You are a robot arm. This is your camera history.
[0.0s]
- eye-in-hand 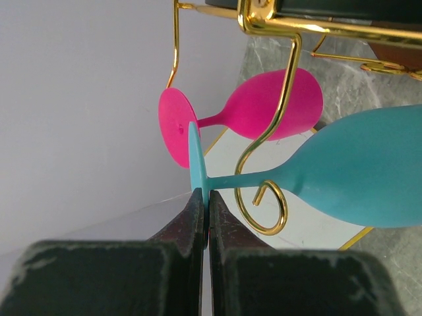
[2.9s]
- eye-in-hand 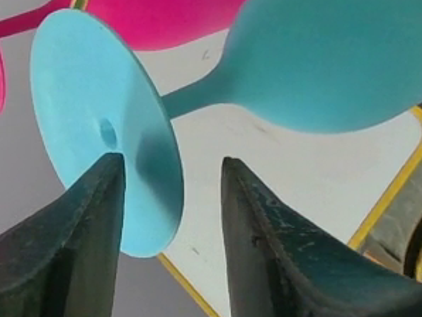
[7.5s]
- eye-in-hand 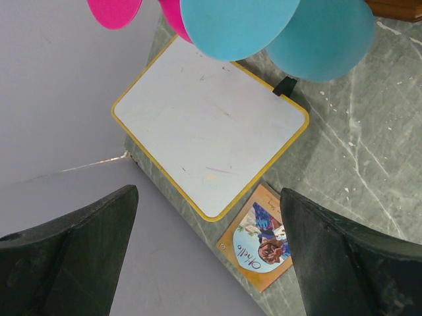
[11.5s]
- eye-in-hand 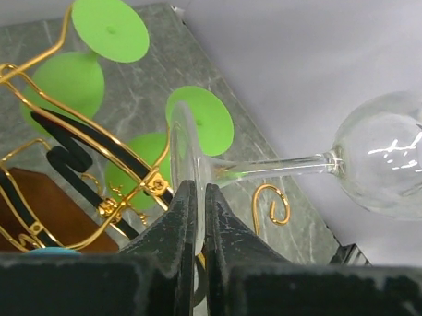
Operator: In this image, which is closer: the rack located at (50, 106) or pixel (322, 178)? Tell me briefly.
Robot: Closer: the rack located at (50, 106)
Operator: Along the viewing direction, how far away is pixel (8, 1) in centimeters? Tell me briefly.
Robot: Estimated at 52.4 centimeters.
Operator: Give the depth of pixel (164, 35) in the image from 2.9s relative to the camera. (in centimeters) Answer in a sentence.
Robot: That's 30.5 centimeters.
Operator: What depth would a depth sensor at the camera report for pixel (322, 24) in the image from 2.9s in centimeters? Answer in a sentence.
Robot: The camera is 19.3 centimeters from pixel (322, 24) in the image from 2.9s.
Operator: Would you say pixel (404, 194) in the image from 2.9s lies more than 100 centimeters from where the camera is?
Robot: No.
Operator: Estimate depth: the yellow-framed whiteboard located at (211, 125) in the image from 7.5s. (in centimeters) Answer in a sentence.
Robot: I'd estimate 40.6 centimeters.
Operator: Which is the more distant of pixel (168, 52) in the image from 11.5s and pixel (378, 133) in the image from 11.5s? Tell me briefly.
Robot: Pixel (168, 52) in the image from 11.5s.
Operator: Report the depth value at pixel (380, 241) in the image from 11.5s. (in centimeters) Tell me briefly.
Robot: Estimated at 84.1 centimeters.
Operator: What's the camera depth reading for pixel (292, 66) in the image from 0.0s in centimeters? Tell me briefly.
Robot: About 12.0 centimeters from the camera.
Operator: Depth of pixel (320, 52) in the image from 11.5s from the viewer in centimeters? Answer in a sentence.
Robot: It's about 73.7 centimeters away.
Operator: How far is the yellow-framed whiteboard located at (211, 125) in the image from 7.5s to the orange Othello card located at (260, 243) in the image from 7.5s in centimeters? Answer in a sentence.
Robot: It comes to 24.2 centimeters.
